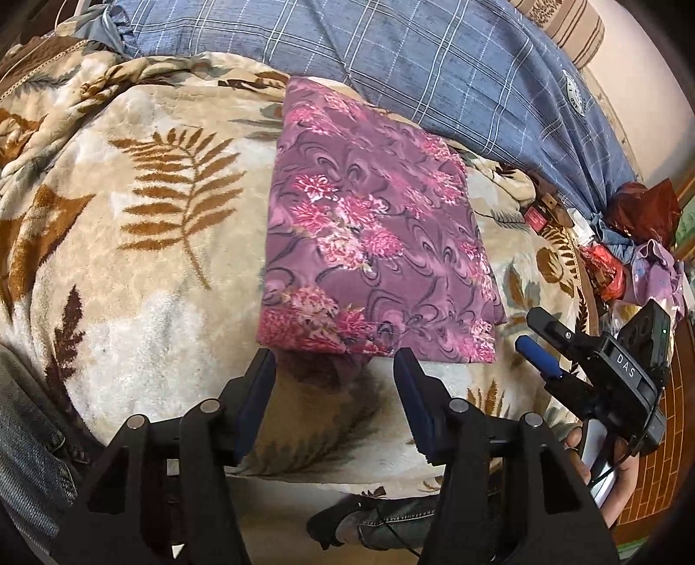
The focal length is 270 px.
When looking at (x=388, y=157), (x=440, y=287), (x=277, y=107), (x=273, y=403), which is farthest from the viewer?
(x=277, y=107)

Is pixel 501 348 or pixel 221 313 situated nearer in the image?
pixel 221 313

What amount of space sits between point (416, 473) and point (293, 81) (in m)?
0.389

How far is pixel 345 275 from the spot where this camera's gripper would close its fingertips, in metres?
0.049

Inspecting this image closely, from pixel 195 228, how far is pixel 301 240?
0.082 m

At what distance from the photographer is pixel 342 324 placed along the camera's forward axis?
14.6 centimetres

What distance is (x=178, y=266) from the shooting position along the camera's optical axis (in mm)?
153

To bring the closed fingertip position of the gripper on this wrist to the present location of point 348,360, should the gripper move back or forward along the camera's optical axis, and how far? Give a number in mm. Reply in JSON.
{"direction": "forward", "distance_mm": 45}

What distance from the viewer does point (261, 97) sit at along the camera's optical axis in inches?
11.66

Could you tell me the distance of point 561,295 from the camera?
0.300 m

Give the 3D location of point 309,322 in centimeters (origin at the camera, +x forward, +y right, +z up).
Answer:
(13.8, -1.3, -2.0)

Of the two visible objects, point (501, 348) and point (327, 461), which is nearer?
point (327, 461)

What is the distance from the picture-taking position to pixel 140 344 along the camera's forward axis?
12.9 centimetres

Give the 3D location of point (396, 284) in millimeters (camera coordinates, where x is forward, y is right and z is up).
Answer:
(172, 41, -1)

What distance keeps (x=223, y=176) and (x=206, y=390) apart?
0.544 feet

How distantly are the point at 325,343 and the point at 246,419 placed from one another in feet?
0.219

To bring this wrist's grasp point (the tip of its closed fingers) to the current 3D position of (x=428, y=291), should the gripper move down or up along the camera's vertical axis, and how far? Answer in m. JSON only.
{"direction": "up", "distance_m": 0.029}

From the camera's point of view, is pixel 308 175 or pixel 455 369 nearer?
pixel 308 175

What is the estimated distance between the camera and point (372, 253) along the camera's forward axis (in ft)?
0.560

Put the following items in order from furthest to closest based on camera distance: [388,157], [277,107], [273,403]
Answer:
[277,107], [388,157], [273,403]

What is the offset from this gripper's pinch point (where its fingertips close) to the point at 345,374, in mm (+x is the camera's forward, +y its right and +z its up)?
(41, 8, -26)

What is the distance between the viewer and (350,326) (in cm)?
14.7

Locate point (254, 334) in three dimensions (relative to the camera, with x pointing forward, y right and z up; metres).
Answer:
(0.159, -0.049, -0.032)

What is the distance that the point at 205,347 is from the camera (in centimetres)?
14.5

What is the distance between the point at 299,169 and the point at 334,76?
1.086 feet

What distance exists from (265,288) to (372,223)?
0.084 meters

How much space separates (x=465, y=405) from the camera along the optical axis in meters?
0.073
